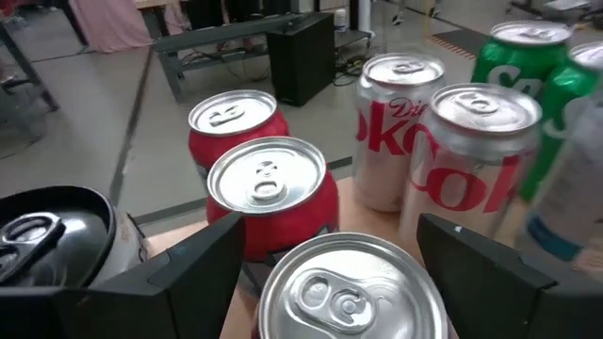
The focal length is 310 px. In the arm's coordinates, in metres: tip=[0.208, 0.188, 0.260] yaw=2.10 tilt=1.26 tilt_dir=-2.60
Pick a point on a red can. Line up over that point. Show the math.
Red can: pixel (350, 288)
Where the gripper would land: (332, 226)
Gap right in the picture ≈ 0.004 m
Gap up in the picture ≈ -0.022 m
Picture right, in the arm's axes = (cos(yaw), sin(yaw)) = (cos(2.10), sin(2.10)) = (-0.505, 0.863)
Picture up, in the arm's axes = (-sin(yaw), cos(yaw)) = (-0.863, -0.505)
Move = gap right * picture right + gap up * picture up = 0.004 * (-0.505, 0.863) + (-0.022) * (-0.863, -0.505) = (0.017, 0.015) m
Goal = tip + move = (0.208, 0.188) + (0.017, 0.015) = (0.225, 0.203) m
Distance to move = sqrt(0.017^2 + 0.015^2) = 0.023 m
Lined up before the move (within 0.02 m)? 0.023 >= 0.02, so no
